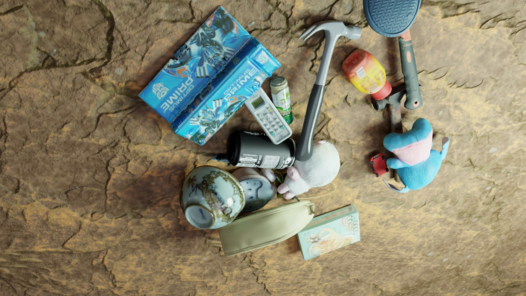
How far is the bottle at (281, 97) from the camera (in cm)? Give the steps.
Opposite edges: (280, 76), (288, 124)
Physical span ≈ 10.8 cm
Apparent span = √((288 − 280)² + (124 − 76)²) = 49 px
Focal length ≈ 380 px
Depth = focal length × physical span / apparent span = 380 × 10.8 / 49 = 83.8 cm
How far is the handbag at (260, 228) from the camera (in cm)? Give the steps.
Opposite edges: (220, 241), (314, 211)
Physical span ≈ 25.3 cm
Apparent span = √((314 − 220)² + (241 − 211)²) = 99 px
Depth = focal length × physical span / apparent span = 380 × 25.3 / 99 = 97.1 cm
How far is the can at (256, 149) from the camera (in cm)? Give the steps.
Opposite edges: (226, 147), (294, 153)
Physical span ≈ 15.7 cm
Apparent span = √((294 − 226)² + (153 − 147)²) = 68 px
Depth = focal length × physical span / apparent span = 380 × 15.7 / 68 = 87.7 cm
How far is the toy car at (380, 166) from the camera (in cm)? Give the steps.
Opposite edges: (375, 154), (383, 174)
Physical span ≈ 5.8 cm
Apparent span = √((383 − 375)² + (174 − 154)²) = 22 px
Depth = focal length × physical span / apparent span = 380 × 5.8 / 22 = 100.2 cm
